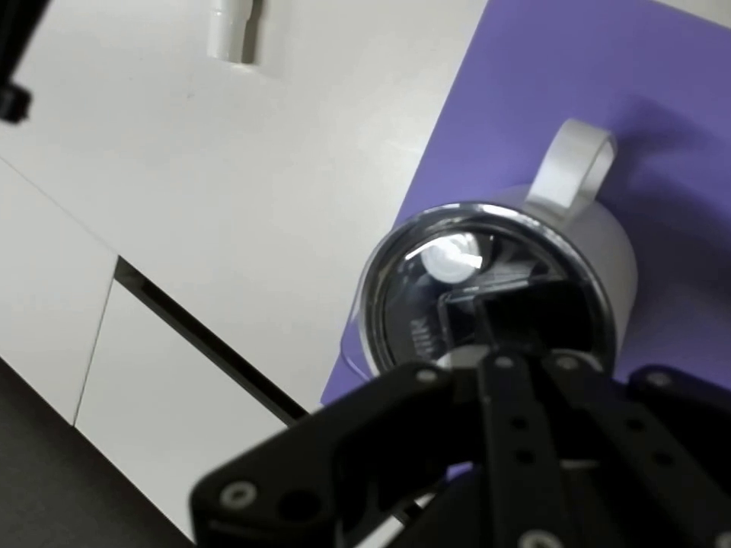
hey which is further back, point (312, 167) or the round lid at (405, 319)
point (312, 167)
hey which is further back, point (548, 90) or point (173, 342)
point (173, 342)
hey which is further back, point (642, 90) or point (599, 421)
point (642, 90)
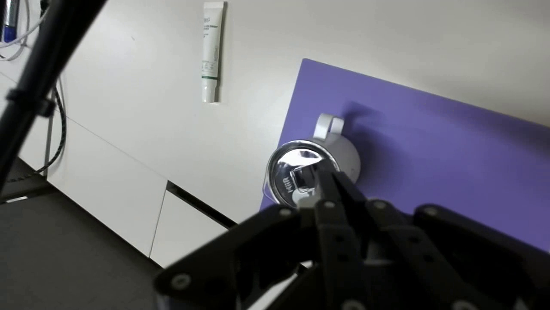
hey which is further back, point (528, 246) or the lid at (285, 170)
the lid at (285, 170)
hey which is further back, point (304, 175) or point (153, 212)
point (153, 212)
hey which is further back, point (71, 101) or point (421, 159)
point (71, 101)
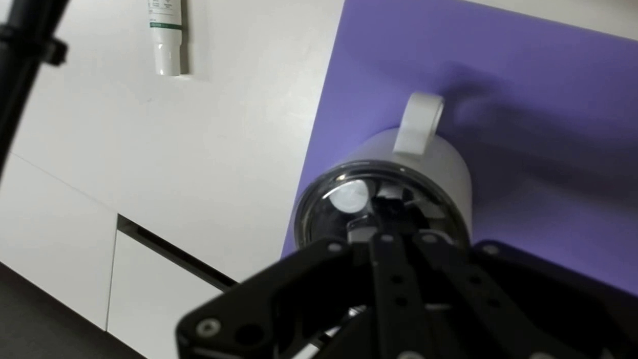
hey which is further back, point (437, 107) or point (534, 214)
point (534, 214)
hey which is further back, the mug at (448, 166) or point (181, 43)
point (181, 43)
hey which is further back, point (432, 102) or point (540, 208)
point (540, 208)
